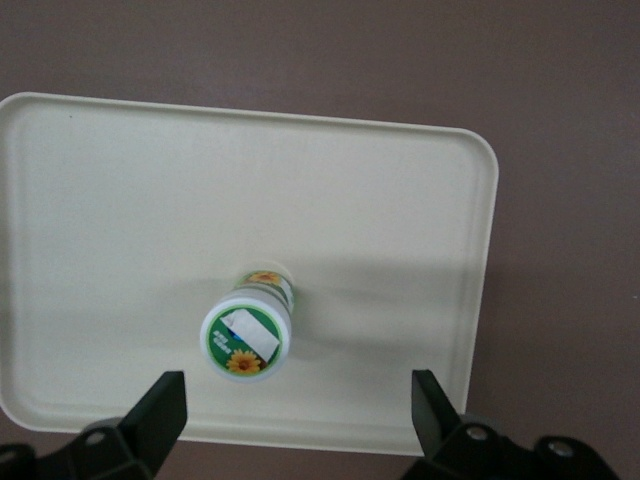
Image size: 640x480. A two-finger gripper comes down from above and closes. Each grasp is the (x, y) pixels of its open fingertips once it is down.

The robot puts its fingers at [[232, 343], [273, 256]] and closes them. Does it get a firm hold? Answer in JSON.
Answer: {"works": false, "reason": "finger_hits_object"}

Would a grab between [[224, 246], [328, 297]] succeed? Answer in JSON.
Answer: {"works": false, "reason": "slips"}

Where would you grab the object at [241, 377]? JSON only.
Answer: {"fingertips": [[200, 300], [304, 346]]}

